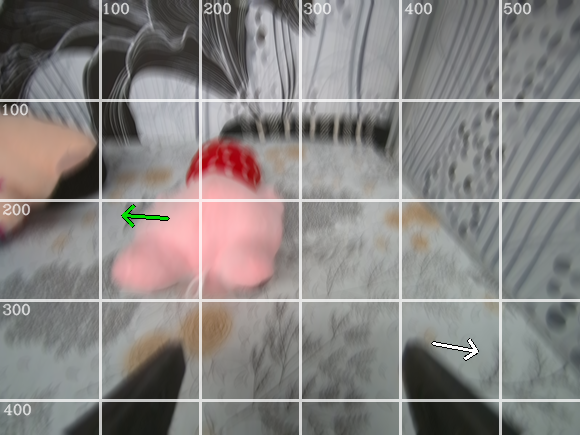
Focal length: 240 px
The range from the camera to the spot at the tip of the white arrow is 18.6 centimeters.
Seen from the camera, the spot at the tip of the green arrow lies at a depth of 28.3 centimeters.
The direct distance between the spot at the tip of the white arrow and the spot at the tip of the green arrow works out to 36.3 centimeters.
